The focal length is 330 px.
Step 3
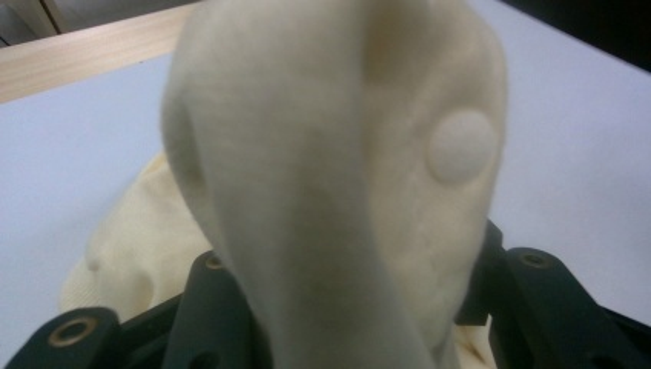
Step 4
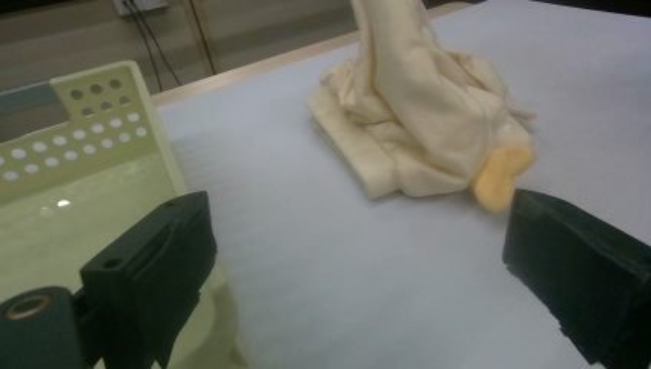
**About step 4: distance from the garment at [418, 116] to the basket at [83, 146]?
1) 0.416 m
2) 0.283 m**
2

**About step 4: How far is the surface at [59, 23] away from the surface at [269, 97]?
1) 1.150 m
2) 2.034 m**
1

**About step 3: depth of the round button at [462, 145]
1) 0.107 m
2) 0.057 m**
2

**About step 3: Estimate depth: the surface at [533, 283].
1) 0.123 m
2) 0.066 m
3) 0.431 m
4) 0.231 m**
2

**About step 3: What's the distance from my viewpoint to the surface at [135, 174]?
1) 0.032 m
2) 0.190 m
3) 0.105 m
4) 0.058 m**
2

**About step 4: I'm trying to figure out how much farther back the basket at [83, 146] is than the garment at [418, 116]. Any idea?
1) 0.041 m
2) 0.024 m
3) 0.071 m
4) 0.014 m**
3

